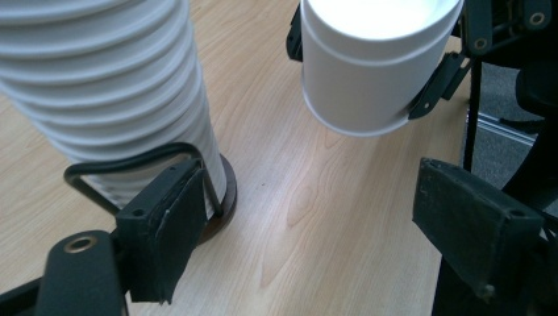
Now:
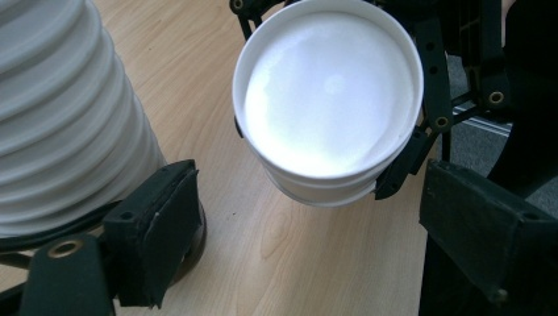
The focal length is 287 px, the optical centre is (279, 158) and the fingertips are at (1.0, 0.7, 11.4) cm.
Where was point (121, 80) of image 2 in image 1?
[190, 40]
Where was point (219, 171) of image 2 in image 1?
[250, 146]
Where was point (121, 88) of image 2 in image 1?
[189, 47]
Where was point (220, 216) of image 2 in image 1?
[250, 185]
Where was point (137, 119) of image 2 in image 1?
[197, 76]
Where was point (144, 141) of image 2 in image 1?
[199, 97]
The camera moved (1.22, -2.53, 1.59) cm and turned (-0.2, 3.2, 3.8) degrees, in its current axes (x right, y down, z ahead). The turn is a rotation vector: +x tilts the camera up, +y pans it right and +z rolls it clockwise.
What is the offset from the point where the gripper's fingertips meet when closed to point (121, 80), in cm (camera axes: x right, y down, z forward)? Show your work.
Same point in image 1: (190, 40)
Lens distortion: small
Without the rotation = (190, 40) rotated by (0.2, -3.2, -3.8) degrees = (164, 43)
Shift in x = 164 − 121 = 43 px
Pixels from centre = 164 − 279 = -115 px
Depth = (focal length × move right − pixels from centre × move ahead) / shift = (287 × 1.22 − (-115) × 1.59) / 43 = (350.14 − (-182.85)) / 43 = 532.99 / 43 = 12.4 cm
Right of the camera = (x − centre x) × depth / focal length = (121 − 279) × 12.4 / 287 = -6.8 cm
Down from the camera = (y − centre y) × depth / focal length = (80 − 158) × 12.4 / 287 = -3.4 cm
Offset = (right, down, depth) − fingertips = (-6.8, -3.4, 12.4) − (1.0, 0.7, 11.4) = (-7.8, -4.1, 1.0) cm
Between the fingers? no
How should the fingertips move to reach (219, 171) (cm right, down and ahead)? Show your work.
Same point in image 1: (250, 146)
Lens distortion: small
Without the rotation = (250, 146) rotated by (0.2, -3.2, -3.8) degrees = (233, 147)
Shift in y = 147 − 171 = -24 px
Pixels from centre = 147 − 158 = -11 px
Depth = (focal length × move down − pixels from centre × move ahead) / shift = (287 × (-2.53) − (-11) × 1.59) / (-24) = (-726.11 − (-17.49)) / (-24) = -708.62 / (-24) = 29.5 cm
Right of the camera = (x − centre x) × depth / focal length = (219 − 279) × 29.5 / 287 = -6.2 cm
Down from the camera = (y − centre y) × depth / focal length = (171 − 158) × 29.5 / 287 = 1.3 cm
Offset = (right, down, depth) − fingertips = (-6.2, 1.3, 29.5) − (1.0, 0.7, 11.4) = (-7.2, 0.6, 18.1) cm
Between the fingers? no
